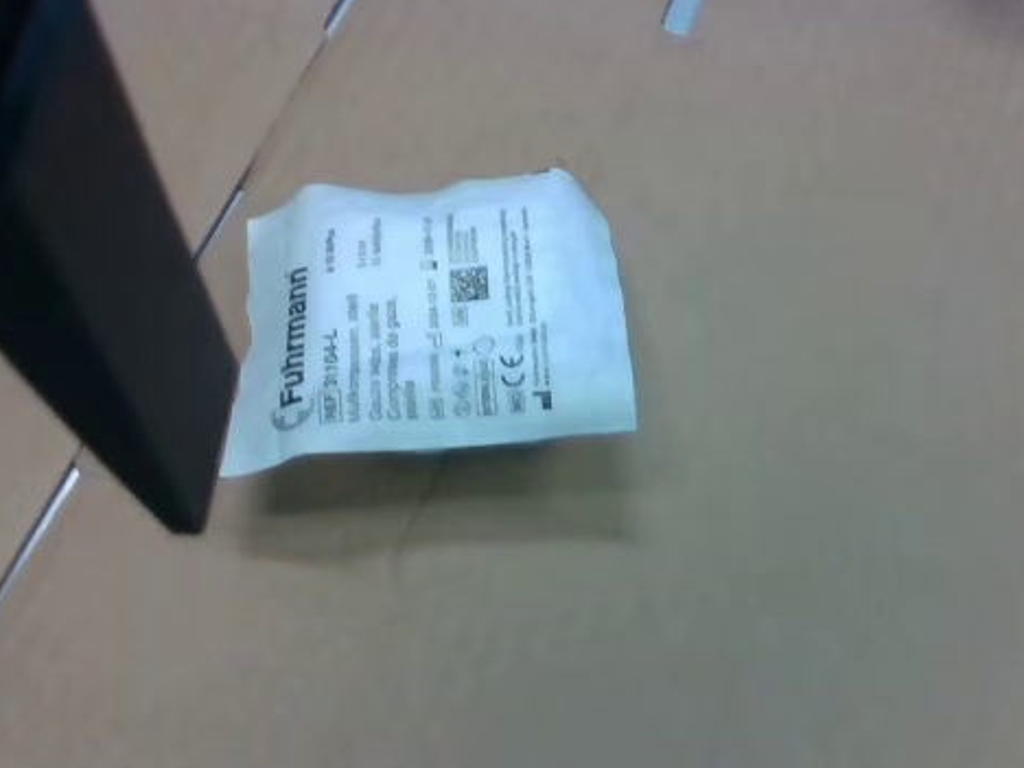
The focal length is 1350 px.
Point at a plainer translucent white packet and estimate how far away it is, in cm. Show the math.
Position in the image: (451, 318)
Opposite edges: (252, 333), (620, 292)
Apparent size = sqrt((620 - 252)^2 + (333 - 292)^2) = 370 px
Physical size ≈ 8.0 cm
Depth = focal length * physical size / apparent size = 1350 * 8.0 / 370 = 29.2 cm
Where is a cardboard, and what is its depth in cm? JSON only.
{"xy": [830, 707], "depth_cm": 28.7}
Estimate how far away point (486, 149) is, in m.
0.340
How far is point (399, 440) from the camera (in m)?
0.274
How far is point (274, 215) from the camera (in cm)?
30.8
